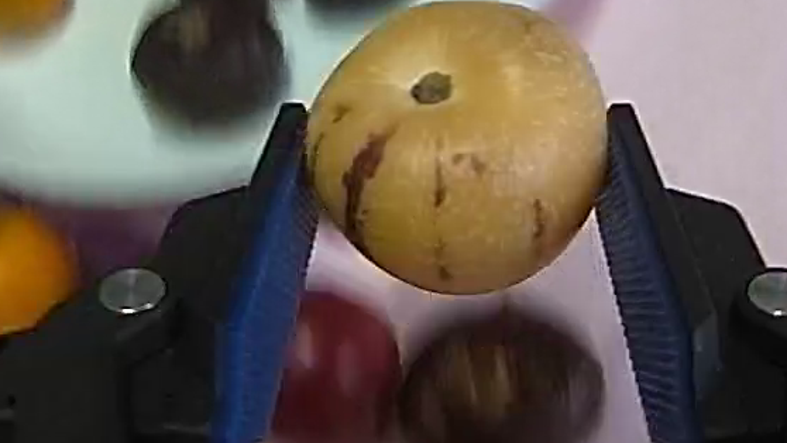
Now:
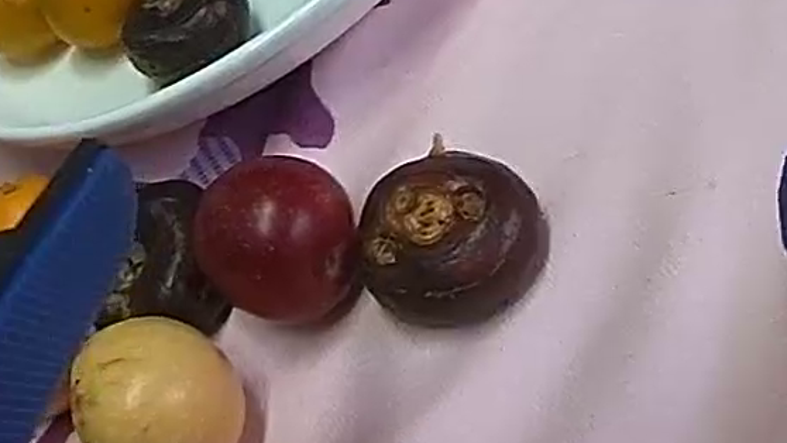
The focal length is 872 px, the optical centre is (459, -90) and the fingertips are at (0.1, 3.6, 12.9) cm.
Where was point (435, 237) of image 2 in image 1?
[494, 406]
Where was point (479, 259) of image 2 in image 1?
[539, 435]
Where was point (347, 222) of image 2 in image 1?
[395, 369]
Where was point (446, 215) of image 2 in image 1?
[507, 388]
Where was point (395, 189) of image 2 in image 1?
[454, 349]
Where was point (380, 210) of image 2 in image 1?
[433, 366]
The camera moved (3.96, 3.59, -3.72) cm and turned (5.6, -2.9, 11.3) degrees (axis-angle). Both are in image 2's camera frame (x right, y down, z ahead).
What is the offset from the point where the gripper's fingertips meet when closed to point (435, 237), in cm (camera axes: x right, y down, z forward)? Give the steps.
Same point in image 1: (494, 406)
Lens distortion: too large to triangulate
Depth by eye ~ 17.6 cm
Right of the camera ~ -0.5 cm
Down from the camera ~ 7.0 cm
Offset = (right, down, depth) - fingertips = (-0.5, 7.0, 17.6) - (0.1, 3.6, 12.9) = (-0.6, 3.4, 4.7) cm
Would closing now pinch that exact spot? no
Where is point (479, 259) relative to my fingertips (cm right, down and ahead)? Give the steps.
Same point in image 1: (539, 435)
Lens distortion: too large to triangulate
Depth by eye ~ 17.1 cm
Right of the camera ~ 0.4 cm
Down from the camera ~ 7.3 cm
Offset = (right, down, depth) - fingertips = (0.4, 7.3, 17.1) - (0.1, 3.6, 12.9) = (0.3, 3.7, 4.2) cm
Would closing now pinch that exact spot? no
